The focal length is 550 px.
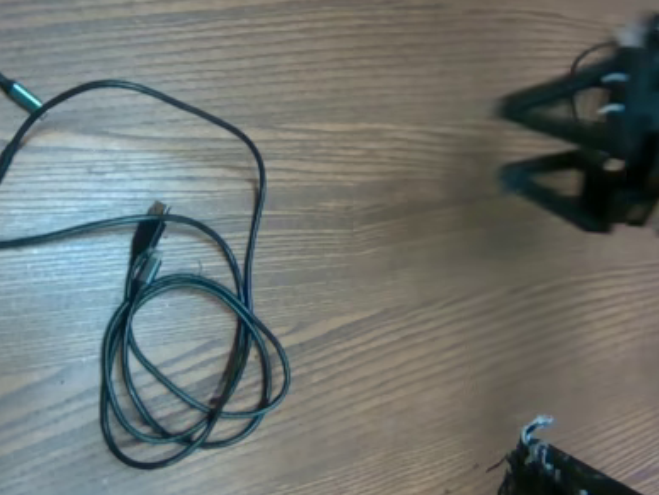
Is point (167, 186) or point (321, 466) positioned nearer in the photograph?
point (167, 186)

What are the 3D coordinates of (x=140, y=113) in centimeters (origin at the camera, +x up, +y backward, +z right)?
(10.1, -40.0, -14.2)

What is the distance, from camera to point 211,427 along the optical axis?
0.39 metres

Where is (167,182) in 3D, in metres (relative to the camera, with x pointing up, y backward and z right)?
(0.048, -0.403, -0.122)

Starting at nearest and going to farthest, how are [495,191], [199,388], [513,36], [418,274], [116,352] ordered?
[116,352]
[199,388]
[418,274]
[495,191]
[513,36]

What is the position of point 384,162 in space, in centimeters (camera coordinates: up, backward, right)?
(7.5, -50.8, 4.7)

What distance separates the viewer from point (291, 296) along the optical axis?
44.2 centimetres

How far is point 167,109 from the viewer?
411 millimetres

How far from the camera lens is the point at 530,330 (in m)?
0.57

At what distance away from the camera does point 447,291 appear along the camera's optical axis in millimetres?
523

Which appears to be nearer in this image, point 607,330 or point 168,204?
point 168,204

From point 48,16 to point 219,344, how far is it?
0.27 metres

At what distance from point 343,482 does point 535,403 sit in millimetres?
220

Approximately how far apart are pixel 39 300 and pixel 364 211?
0.27 m

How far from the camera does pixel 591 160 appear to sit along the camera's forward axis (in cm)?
43.4

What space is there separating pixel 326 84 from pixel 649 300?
442 mm

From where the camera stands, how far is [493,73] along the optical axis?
0.59 meters

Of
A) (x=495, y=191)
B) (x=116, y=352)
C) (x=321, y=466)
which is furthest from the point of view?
(x=495, y=191)

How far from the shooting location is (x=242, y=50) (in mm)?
451

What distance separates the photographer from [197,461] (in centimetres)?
38.5

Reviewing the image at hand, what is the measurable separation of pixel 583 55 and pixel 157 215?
525 mm

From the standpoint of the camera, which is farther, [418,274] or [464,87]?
[464,87]

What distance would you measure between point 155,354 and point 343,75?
0.952ft
